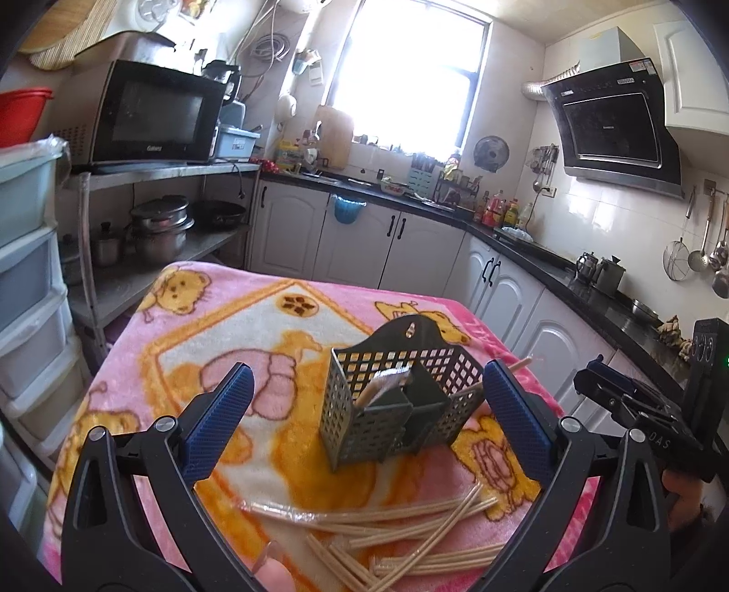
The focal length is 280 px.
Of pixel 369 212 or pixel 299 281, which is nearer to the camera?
pixel 299 281

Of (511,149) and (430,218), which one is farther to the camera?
(511,149)

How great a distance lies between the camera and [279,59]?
130.5 cm

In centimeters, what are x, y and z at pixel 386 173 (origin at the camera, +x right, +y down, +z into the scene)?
(16.9, -87.8, 197.6)

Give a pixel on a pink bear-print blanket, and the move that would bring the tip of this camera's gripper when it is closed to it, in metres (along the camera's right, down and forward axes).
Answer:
(274,328), offset (-0.159, 0.032, 0.349)

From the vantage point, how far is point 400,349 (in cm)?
31.0

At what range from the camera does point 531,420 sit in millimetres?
71

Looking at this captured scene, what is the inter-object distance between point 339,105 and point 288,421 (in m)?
2.22

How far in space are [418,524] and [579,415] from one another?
2.037 ft

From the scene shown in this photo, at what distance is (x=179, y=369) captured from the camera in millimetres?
322

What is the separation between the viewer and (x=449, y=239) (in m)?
1.61

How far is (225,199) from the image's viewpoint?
150.7 cm

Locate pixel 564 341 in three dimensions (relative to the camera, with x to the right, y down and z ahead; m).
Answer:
(0.608, 0.156, 0.686)

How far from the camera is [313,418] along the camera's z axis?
1.078 ft

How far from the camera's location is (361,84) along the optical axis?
1.78m

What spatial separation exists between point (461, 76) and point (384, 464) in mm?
2587

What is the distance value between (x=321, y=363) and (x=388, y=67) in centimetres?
231.8

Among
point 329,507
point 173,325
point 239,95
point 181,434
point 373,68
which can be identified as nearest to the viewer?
point 181,434

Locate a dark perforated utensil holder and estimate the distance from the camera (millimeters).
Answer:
(401, 401), 260 millimeters
